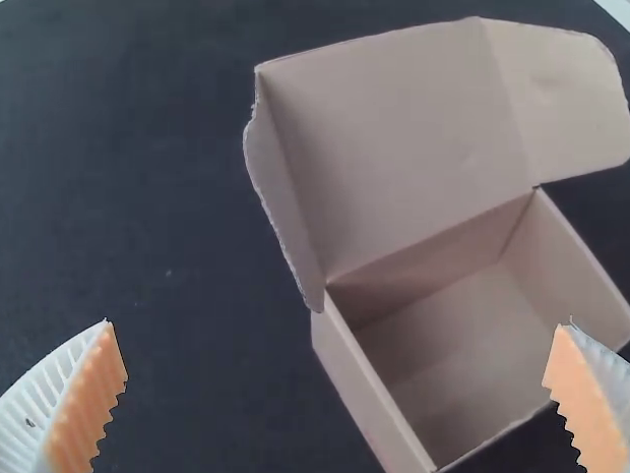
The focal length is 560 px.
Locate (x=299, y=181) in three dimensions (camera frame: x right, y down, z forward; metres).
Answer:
(-0.009, -0.030, 0.302)

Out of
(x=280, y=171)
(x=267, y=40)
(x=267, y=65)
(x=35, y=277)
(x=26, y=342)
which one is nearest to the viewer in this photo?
(x=280, y=171)

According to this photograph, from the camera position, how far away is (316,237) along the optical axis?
309 millimetres

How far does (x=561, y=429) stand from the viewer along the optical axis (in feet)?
1.147

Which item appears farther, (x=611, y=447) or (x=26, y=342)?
(x=26, y=342)

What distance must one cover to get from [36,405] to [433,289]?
0.343 metres

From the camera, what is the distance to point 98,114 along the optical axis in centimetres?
50.9

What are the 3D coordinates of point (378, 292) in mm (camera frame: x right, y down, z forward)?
(41, 36, 361)

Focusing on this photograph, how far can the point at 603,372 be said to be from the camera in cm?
10.0

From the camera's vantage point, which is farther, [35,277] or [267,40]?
[267,40]

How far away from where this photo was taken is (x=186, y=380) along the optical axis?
366 mm

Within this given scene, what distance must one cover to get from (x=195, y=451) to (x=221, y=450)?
0.057 feet

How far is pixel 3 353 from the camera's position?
1.194ft

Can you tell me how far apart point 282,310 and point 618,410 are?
32.2cm

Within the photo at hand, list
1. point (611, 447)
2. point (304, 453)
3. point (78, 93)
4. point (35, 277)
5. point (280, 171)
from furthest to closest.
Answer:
point (78, 93) → point (35, 277) → point (304, 453) → point (280, 171) → point (611, 447)

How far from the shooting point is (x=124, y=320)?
388 mm

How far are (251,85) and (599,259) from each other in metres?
0.367

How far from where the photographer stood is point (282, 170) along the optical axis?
0.864 feet

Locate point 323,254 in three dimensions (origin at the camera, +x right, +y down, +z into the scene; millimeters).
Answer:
(5, 10, 311)

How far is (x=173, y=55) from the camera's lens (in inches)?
22.19

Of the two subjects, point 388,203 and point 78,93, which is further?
point 78,93

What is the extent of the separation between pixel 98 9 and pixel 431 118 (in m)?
0.522

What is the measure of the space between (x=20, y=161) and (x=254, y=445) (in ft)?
1.160
